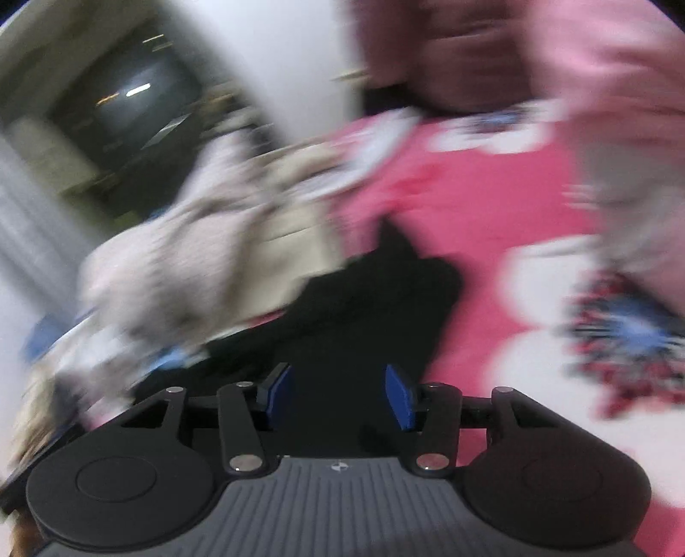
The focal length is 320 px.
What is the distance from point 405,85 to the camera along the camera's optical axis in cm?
51.8

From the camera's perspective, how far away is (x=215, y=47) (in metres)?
1.189

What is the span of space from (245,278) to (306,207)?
0.114 m

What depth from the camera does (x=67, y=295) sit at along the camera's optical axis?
1.217m

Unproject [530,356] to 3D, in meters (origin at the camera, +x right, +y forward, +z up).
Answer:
(0.118, 0.174, -0.039)

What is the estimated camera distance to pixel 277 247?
35.7cm

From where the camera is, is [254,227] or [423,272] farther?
[254,227]

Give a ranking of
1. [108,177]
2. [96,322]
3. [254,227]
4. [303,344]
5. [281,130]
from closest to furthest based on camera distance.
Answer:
[303,344], [254,227], [96,322], [281,130], [108,177]

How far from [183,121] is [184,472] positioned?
325.6cm

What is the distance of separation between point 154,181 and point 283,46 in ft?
6.606

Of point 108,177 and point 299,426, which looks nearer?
point 299,426

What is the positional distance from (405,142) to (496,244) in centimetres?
32.0

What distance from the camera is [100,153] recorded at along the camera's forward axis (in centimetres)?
217.3

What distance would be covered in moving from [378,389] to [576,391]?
132mm

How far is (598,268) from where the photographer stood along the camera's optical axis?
0.177 m

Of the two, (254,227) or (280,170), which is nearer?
(254,227)

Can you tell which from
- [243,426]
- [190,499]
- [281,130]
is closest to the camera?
[190,499]

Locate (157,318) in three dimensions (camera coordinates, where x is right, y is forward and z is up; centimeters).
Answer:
(-23.3, 35.7, -3.0)

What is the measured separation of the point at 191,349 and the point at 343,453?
0.939 ft

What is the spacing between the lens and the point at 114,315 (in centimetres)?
37.4

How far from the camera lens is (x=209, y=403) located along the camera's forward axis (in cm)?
8.6

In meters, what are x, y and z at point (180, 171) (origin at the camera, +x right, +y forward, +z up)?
(-1.537, 2.606, 1.169)

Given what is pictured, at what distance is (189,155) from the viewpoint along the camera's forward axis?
2585 mm
